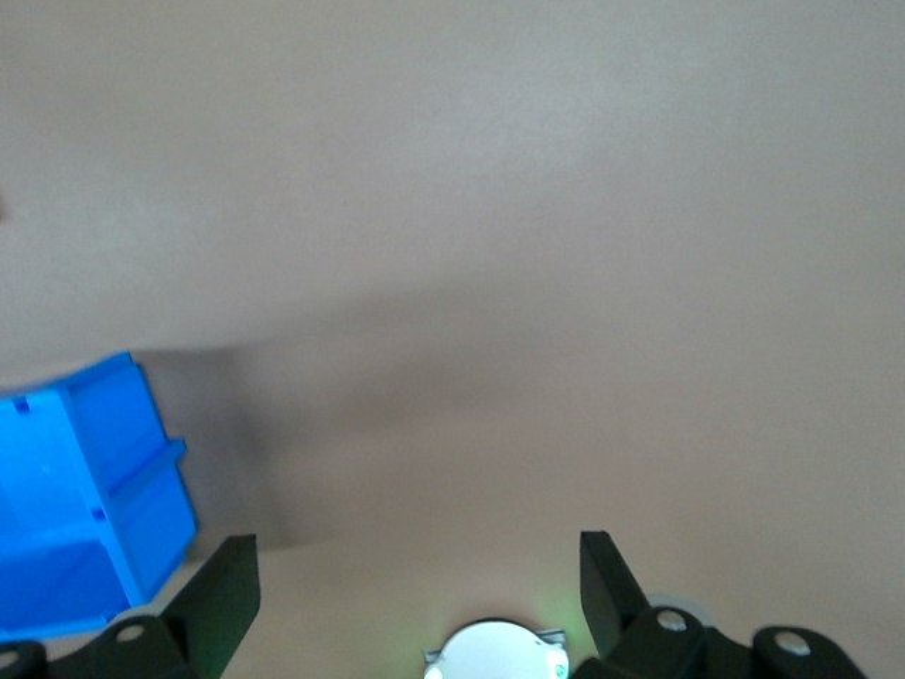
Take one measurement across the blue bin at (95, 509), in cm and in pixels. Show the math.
Physical size ~ 26.2 cm
Edge pixels: (98, 364), (98, 627)
Size in the image = 627 - 364 = 263 px
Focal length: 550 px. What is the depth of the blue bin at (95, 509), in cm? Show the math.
Distance = focal length * physical size / size in the image = 550 * 26.2 / 263 = 54.8 cm
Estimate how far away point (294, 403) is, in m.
0.63
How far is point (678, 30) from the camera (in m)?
0.52
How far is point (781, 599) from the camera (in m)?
0.69
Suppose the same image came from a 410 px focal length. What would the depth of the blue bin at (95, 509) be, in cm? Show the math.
Distance = focal length * physical size / size in the image = 410 * 26.2 / 263 = 40.8 cm
